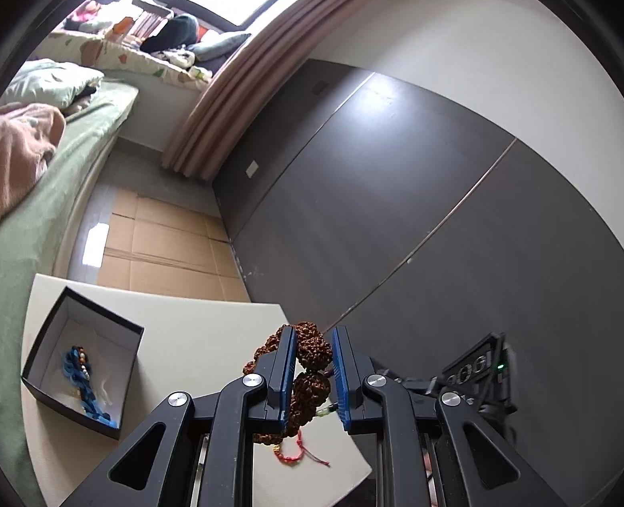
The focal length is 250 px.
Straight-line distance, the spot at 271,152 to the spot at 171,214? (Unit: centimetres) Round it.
~63 centimeters
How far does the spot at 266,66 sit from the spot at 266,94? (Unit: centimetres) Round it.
~20 centimeters
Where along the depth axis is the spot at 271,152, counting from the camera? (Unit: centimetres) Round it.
~125 centimeters
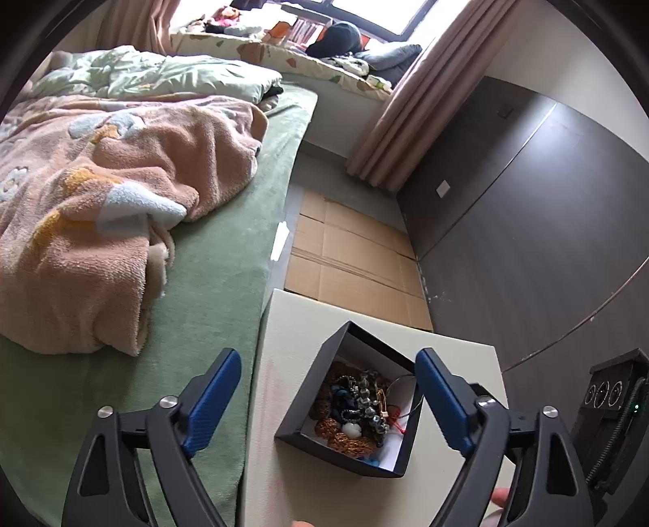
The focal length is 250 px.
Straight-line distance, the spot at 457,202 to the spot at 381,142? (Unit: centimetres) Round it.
~58 centimeters
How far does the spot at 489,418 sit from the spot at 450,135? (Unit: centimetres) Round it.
~167 centimeters
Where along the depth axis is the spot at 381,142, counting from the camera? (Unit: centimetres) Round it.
~129 centimeters
